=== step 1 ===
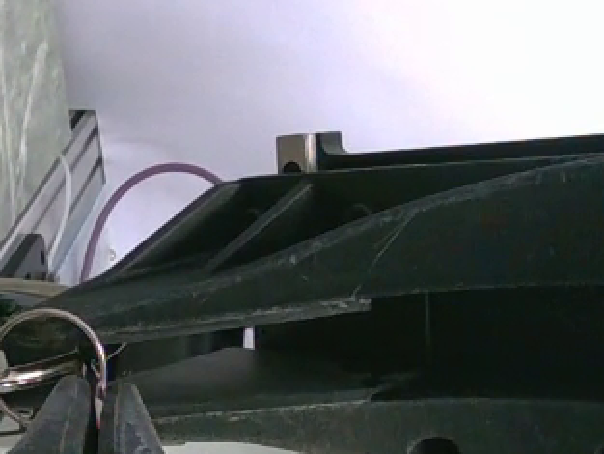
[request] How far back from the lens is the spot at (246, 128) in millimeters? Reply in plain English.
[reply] About 712 mm from the camera.
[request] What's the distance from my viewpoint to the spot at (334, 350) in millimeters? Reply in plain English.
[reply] Approximately 182 mm.
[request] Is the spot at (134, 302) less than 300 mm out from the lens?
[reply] Yes
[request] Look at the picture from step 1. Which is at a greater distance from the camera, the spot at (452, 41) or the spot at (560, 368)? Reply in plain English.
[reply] The spot at (452, 41).
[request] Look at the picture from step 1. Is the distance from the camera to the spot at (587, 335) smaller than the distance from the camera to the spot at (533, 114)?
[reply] Yes
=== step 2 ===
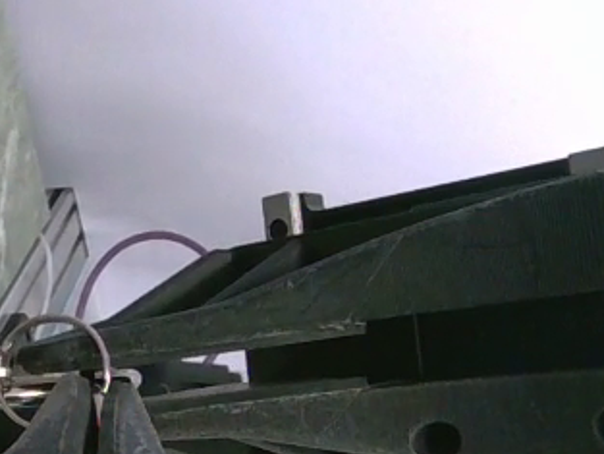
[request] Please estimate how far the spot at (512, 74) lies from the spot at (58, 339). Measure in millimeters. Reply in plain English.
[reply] Straight line: 584 mm.
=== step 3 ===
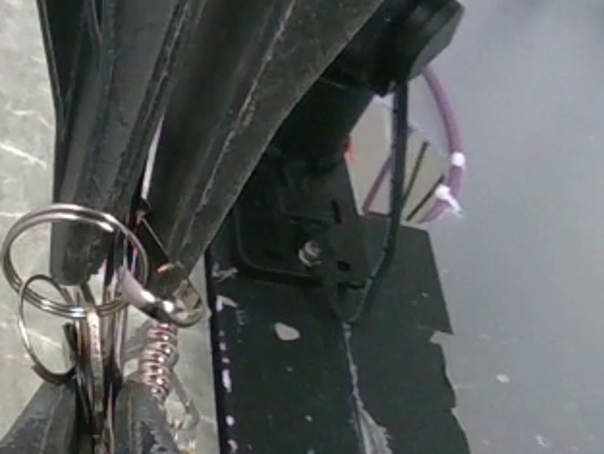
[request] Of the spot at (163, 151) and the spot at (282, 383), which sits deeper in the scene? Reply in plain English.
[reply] It's the spot at (282, 383).
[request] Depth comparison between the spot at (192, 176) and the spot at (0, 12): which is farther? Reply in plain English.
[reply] The spot at (0, 12).
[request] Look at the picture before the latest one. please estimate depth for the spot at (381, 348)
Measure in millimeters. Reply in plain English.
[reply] The camera is 184 mm from the spot at (381, 348).
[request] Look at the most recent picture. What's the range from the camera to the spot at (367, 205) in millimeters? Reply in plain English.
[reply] The spot at (367, 205) sits about 466 mm away.
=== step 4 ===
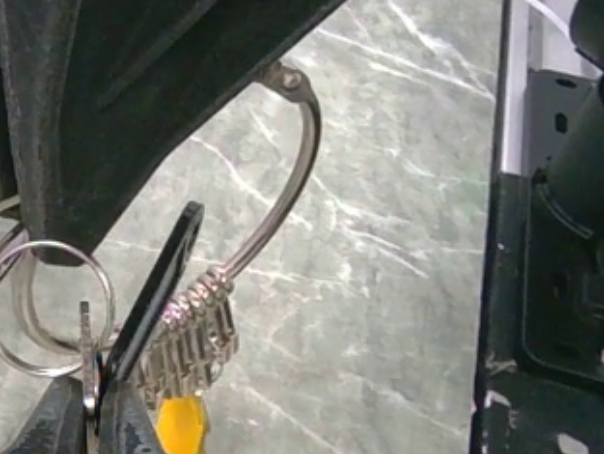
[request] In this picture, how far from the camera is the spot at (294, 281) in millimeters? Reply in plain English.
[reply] It's about 363 mm away.
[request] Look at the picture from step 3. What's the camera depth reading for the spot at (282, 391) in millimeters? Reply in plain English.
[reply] The camera is 363 mm from the spot at (282, 391).
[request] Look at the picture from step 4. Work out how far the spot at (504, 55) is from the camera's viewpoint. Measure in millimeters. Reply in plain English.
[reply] It's 513 mm away.
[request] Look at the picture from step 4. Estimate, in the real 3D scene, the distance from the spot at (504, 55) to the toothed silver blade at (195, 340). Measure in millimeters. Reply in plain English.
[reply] Straight line: 354 mm.
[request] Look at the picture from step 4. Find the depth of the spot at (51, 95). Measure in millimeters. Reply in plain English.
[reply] 115 mm or so.
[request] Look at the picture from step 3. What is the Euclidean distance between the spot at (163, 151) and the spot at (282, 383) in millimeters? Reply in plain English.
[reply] About 253 mm, straight-line.
